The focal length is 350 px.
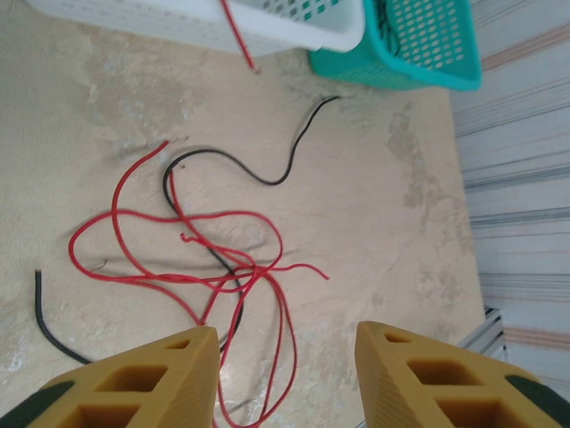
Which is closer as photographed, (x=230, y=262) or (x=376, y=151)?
(x=230, y=262)

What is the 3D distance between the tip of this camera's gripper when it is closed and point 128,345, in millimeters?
193

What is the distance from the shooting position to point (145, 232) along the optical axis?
259mm

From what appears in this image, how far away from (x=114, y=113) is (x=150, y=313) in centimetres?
14.9

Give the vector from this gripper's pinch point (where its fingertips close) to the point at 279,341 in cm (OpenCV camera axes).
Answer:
(-0.3, 8.7, 23.0)

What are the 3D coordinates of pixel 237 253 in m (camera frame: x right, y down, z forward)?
(-0.039, 0.037, 0.309)

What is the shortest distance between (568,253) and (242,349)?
0.61 meters

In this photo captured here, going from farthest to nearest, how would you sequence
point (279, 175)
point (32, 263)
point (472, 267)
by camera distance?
1. point (472, 267)
2. point (279, 175)
3. point (32, 263)

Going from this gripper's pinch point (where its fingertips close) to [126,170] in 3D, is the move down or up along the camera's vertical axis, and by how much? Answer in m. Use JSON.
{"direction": "up", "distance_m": 0.065}

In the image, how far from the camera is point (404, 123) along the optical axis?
1.727ft

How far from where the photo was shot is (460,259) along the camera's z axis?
598mm

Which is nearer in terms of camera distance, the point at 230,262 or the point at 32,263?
the point at 32,263

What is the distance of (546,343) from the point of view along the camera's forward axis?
630mm

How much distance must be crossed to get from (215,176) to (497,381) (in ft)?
0.88

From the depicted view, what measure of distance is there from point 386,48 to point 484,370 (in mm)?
537

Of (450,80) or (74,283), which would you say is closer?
(74,283)

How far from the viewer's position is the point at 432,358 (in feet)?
0.23

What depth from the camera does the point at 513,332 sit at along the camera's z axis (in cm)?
66.7

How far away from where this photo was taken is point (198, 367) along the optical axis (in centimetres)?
7.4

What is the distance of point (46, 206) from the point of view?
8.69 inches

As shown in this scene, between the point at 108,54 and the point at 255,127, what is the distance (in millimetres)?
137

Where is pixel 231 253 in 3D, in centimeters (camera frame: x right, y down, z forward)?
(-4.4, 3.7, 30.6)

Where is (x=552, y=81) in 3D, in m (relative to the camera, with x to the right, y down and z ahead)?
(0.464, -0.222, 0.587)

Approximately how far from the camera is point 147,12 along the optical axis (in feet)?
0.71

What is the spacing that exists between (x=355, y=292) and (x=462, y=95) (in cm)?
51.8

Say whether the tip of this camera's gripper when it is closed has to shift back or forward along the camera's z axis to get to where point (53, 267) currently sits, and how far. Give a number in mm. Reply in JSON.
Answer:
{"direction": "forward", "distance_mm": 126}

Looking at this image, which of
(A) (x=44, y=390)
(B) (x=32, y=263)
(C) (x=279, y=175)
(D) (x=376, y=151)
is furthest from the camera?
(D) (x=376, y=151)
